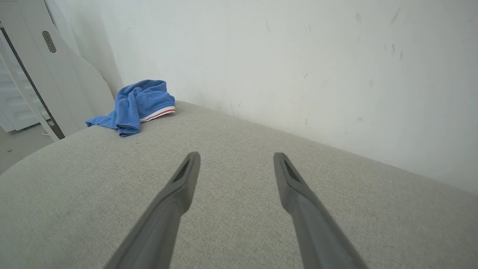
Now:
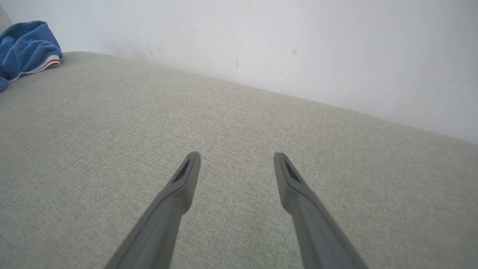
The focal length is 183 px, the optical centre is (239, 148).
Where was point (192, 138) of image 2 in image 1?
hidden
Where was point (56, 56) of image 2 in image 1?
[173, 107]
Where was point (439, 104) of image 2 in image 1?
out of view
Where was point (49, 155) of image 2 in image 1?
[201, 186]
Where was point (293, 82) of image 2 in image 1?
[355, 141]
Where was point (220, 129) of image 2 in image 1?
[314, 180]
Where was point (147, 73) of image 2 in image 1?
[241, 126]
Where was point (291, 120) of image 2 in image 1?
[366, 178]
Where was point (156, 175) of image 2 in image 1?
[280, 210]
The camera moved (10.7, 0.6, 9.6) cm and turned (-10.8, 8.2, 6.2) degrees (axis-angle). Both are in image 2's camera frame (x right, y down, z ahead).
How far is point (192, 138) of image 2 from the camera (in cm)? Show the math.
In image 1: hidden, so can't triangulate
Estimated depth ≈ 21.4 cm
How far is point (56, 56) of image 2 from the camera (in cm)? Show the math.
In image 1: (173, 107)
Lens distortion: too large to triangulate
Estimated depth ≈ 36.0 cm
